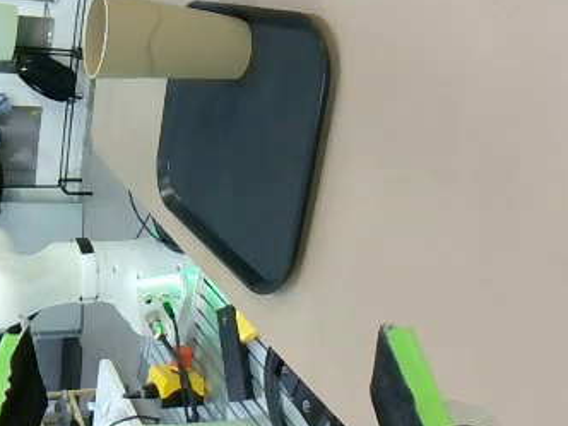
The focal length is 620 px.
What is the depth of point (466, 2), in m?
0.365
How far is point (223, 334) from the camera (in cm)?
95.1
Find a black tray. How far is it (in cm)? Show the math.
Location: (238, 146)
Edges: (222, 259), (259, 9)
Size in pixels = sqrt((259 - 222)^2 + (259 - 9)^2) = 253 px
Physical size: about 26.3 cm
Distance from the camera = focal length * physical size / size in pixels = 620 * 26.3 / 253 = 64.5 cm
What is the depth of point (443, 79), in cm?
38.7
